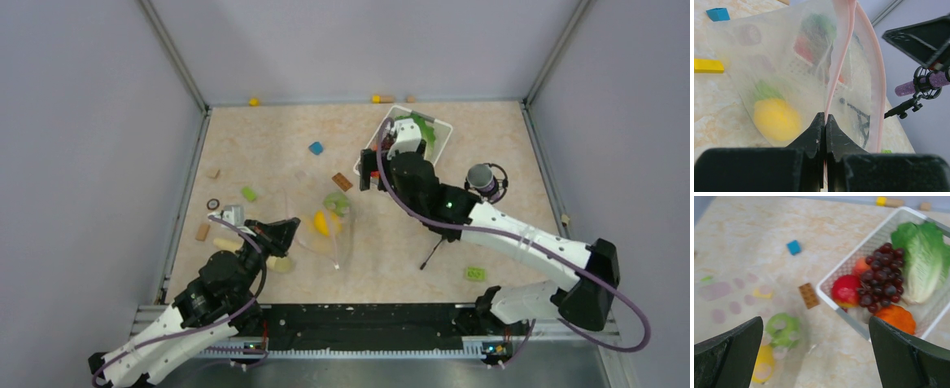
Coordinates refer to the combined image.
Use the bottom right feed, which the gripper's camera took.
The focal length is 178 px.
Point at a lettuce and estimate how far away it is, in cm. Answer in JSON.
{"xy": [922, 259], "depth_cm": 34.4}
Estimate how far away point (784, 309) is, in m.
0.443
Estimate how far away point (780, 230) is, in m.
0.547
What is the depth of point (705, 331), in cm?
45.0
